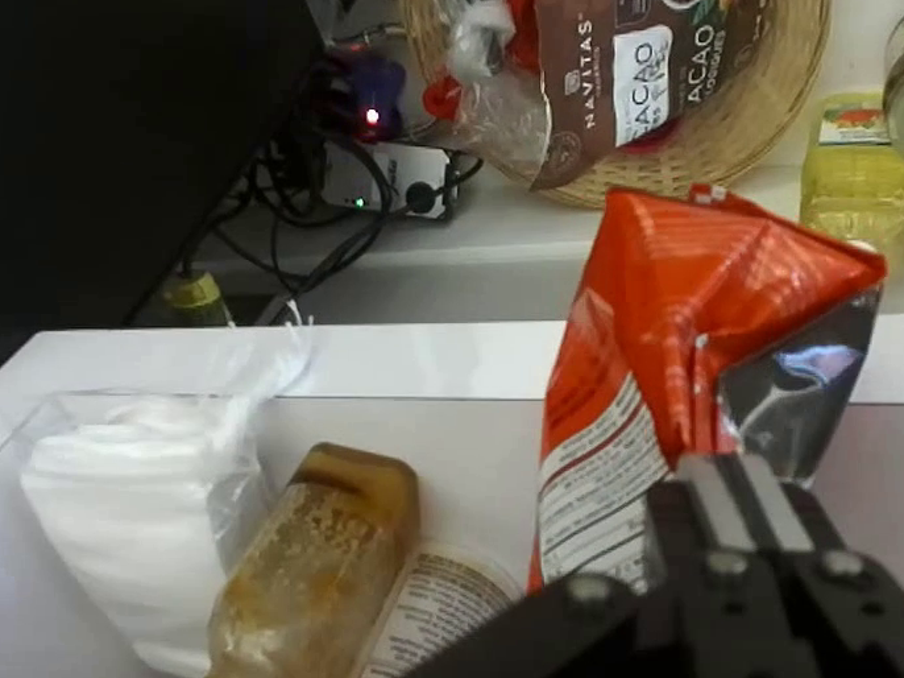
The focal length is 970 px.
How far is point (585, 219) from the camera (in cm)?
73.4
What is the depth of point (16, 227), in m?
0.389
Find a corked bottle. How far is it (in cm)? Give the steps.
Pixel: (310, 585)
Edge pixels: (219, 599), (353, 667)
Span in pixels = √((353 - 219)² + (667 - 599)²) = 150 px
Physical span ≈ 4.6 cm
Distance = focal length · physical span / span in pixels = 970 · 4.6 / 150 = 29.7 cm
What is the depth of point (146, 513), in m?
0.322
